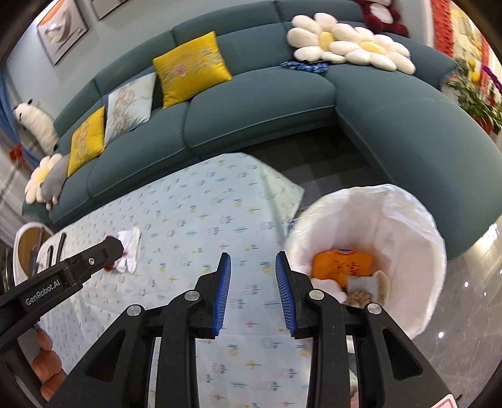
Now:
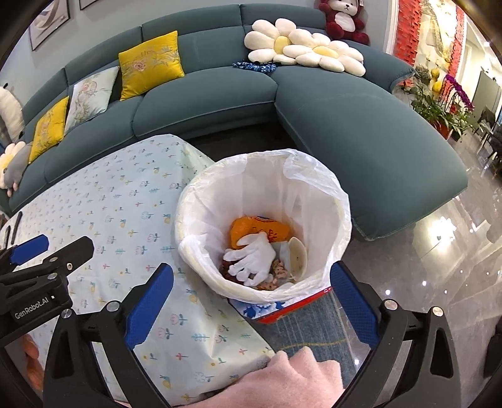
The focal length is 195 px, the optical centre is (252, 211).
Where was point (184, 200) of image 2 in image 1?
[291, 251]
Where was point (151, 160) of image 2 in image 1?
[227, 188]
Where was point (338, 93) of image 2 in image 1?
[401, 99]
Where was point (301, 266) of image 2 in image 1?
[384, 295]
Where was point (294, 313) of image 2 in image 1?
hidden
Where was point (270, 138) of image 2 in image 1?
[328, 142]
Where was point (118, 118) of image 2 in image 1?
[165, 128]
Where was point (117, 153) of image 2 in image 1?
[178, 176]
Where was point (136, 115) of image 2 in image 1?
[186, 125]
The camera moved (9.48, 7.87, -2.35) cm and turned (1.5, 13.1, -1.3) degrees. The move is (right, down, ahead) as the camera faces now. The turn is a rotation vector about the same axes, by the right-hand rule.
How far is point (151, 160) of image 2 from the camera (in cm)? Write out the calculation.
Match in image 1: (227, 188)
Lens distortion: too large to triangulate
Estimated depth ≈ 39.8 cm
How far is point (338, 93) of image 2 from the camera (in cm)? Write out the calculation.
Match in image 1: (401, 99)
Lens distortion: too large to triangulate
Estimated depth ≈ 62.2 cm
